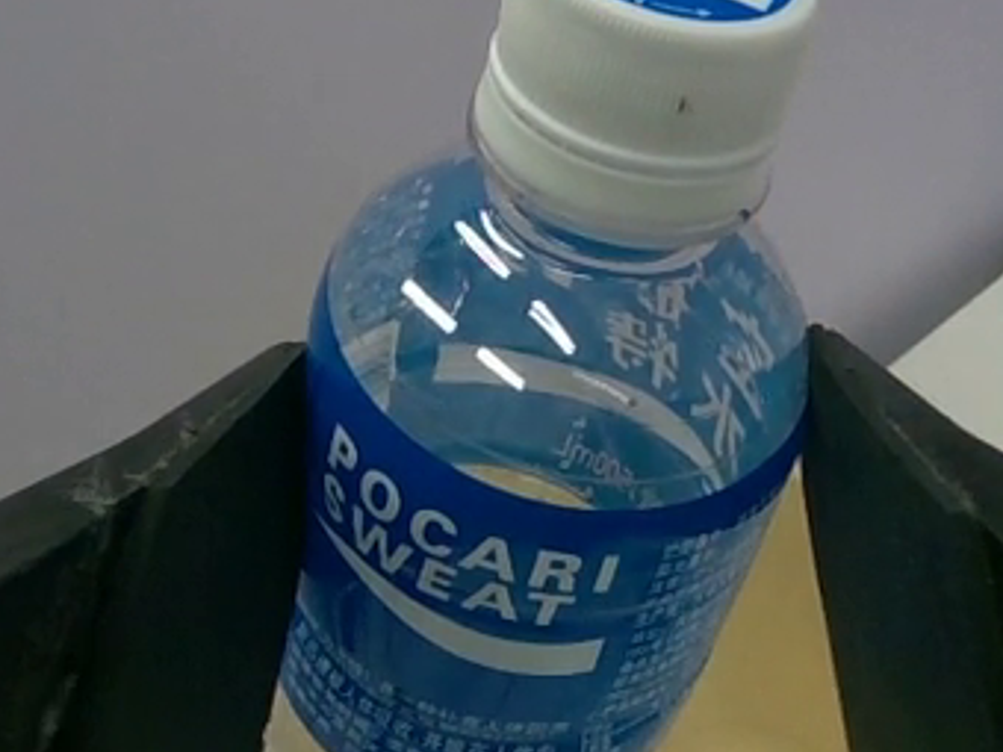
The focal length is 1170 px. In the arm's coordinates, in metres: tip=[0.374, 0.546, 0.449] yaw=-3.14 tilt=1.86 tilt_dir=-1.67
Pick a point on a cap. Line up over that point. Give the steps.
Cap: at (644, 63)
Going straight down, the gripper lands at: (560, 362)
Offset right in the picture ~ 0.026 m
Offset up in the picture ~ -0.021 m, after correcting for the viewing angle (in raw pixels, the point is above the landing spot)
Picture right, in the arm's axes = (cos(yaw), sin(yaw)) = (cos(-3.14), sin(-3.14)) = (-1.000, -0.002)
Picture up, in the arm's axes = (-sin(yaw), cos(yaw)) = (0.002, -1.000)
Move = offset right * picture right + offset up * picture up = 0.026 * (-1.000, -0.002) + (-0.021) * (0.002, -1.000) = (-0.026, 0.021) m
Target = tip + move = (0.374, 0.546) + (-0.026, 0.021) = (0.348, 0.567) m
Distance to move = sqrt((-0.026)**2 + 0.021**2) = 0.033 m
Lined up to begin with (within 0.02 m)? 0.033 >= 0.02, so no
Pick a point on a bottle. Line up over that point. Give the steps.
Bottle: at (559, 328)
Going straight down, the gripper lands at: (560, 362)
Offset right in the picture ~ 0.009 m
Offset up in the picture ~ -0.024 m, after correcting for the viewing angle (in raw pixels, the point is above the landing spot)
Picture right, in the arm's axes = (cos(yaw), sin(yaw)) = (cos(-3.14), sin(-3.14)) = (-1.000, -0.002)
Picture up, in the arm's axes = (-sin(yaw), cos(yaw)) = (0.002, -1.000)
Move = offset right * picture right + offset up * picture up = 0.009 * (-1.000, -0.002) + (-0.024) * (0.002, -1.000) = (-0.009, 0.024) m
Target = tip + move = (0.374, 0.546) + (-0.009, 0.024) = (0.365, 0.570) m
Distance to move = sqrt((-0.009)**2 + 0.024**2) = 0.026 m
Lined up to begin with (within 0.02 m)? 0.026 >= 0.02, so no
